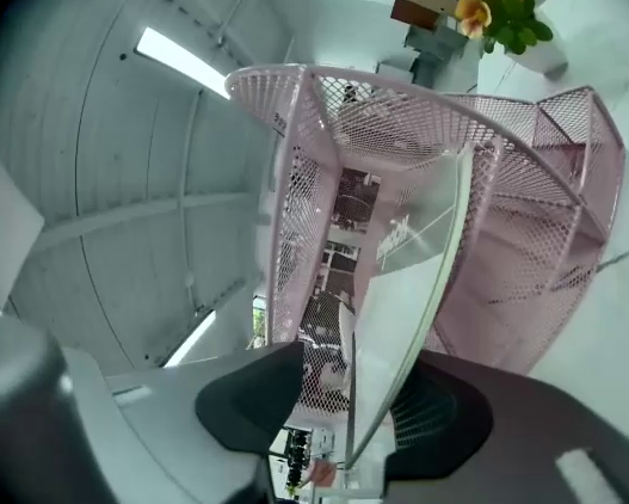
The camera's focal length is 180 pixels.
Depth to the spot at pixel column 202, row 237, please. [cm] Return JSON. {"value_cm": 247.5}
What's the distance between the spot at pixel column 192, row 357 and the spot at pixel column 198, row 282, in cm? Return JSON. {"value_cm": 130.6}
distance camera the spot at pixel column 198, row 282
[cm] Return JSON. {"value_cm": 257.7}
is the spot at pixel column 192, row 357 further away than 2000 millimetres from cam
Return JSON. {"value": true}
